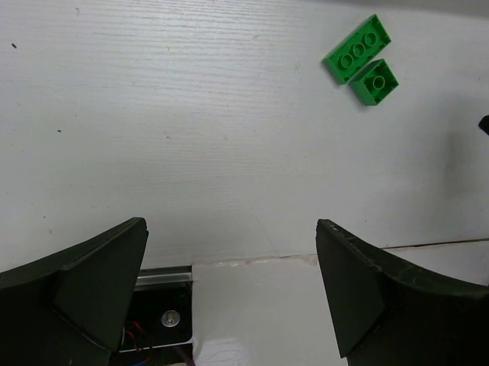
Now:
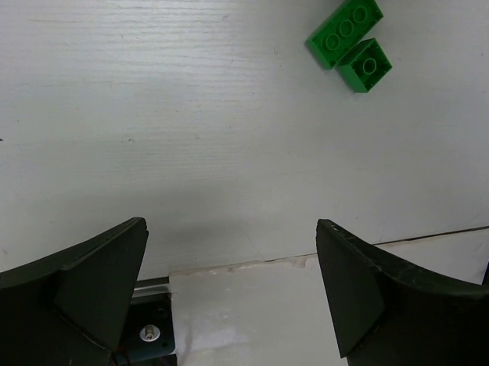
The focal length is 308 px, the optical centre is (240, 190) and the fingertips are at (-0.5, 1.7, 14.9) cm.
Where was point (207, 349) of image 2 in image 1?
[221, 341]
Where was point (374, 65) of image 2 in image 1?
[383, 82]
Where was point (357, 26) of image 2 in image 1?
[369, 49]
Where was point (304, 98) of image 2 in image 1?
[321, 108]
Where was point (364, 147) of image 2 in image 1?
[373, 155]
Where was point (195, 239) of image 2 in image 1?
[217, 232]
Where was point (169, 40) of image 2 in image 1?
[207, 53]
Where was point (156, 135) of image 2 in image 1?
[190, 134]
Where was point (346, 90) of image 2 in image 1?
[358, 102]
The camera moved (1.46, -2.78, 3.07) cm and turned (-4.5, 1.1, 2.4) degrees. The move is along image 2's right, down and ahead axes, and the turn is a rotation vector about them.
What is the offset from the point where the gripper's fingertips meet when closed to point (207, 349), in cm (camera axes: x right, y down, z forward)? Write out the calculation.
In image 1: (221, 341)
Lens distortion: small
Corrected for the turn = (221, 341) rotated by (4.5, -1.1, -2.4) degrees = (221, 313)
Disparity in y = 313 - 349 = -36 px
Pixels from centre = 313 - 190 = 123 px
Depth = (focal length * move down - pixels from centre * move ahead) / disparity = (308 * (-2.78) - 123 * 3.07) / (-36) = (-856.24 - 377.61) / (-36) = -1233.85 / (-36) = 34.3 cm
Right of the camera ~ -3.7 cm
Down from the camera ~ 18.0 cm
Offset = (right, down, depth) - fingertips = (-3.7, 18.0, 34.3) - (-0.5, 1.7, 14.9) = (-3.2, 16.3, 19.4) cm
Between the fingers? no
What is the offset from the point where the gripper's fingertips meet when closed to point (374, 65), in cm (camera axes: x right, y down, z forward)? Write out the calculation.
In image 1: (383, 82)
Lens distortion: small
Corrected for the turn = (383, 82) rotated by (4.5, -1.1, -2.4) degrees = (375, 49)
Disparity in y = 49 - 65 = -16 px
Pixels from centre = 49 - 190 = -141 px
Depth = (focal length * move down - pixels from centre * move ahead) / disparity = (308 * (-2.78) - (-141) * 3.07) / (-16) = (-856.24 - (-432.87)) / (-16) = -423.37 / (-16) = 26.5 cm
Right of the camera ~ 11.6 cm
Down from the camera ~ -10.9 cm
Offset = (right, down, depth) - fingertips = (11.6, -10.9, 26.5) - (-0.5, 1.7, 14.9) = (12.1, -12.6, 11.6) cm
Between the fingers? no
